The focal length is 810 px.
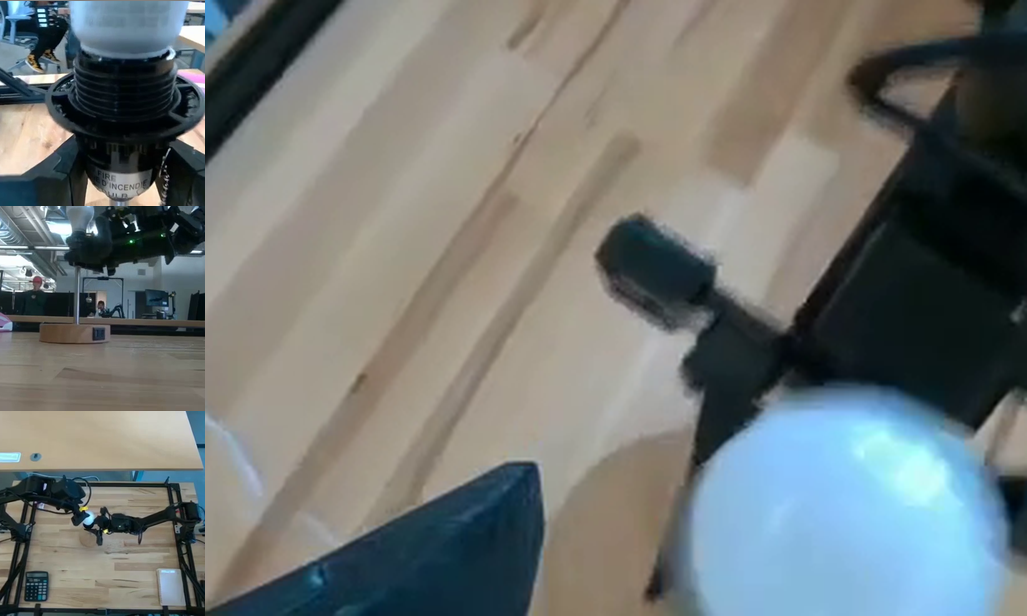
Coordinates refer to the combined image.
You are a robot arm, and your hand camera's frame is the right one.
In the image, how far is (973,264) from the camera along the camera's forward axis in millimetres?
192

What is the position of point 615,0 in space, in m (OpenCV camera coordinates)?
(0.001, -0.198, 0.543)

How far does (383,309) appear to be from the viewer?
467 mm

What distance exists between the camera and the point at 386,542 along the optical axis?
84 millimetres

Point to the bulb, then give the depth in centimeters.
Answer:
(842,562), 13.6 centimeters

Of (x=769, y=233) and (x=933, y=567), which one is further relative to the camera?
(x=769, y=233)

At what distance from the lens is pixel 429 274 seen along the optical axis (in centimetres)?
47.5

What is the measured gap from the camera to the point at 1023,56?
19.2 centimetres

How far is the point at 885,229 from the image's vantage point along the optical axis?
19.8cm

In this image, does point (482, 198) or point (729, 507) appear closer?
point (729, 507)

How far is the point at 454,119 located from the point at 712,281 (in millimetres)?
306

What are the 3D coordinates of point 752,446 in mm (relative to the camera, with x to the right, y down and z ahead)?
(25, 25, 143)

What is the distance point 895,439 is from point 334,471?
361 millimetres

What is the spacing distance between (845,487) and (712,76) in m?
0.432

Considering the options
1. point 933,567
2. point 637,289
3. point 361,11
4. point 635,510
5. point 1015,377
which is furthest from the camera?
point 361,11

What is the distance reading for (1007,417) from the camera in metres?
0.455

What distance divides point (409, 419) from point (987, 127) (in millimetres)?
337

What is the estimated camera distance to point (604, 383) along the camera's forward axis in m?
0.457
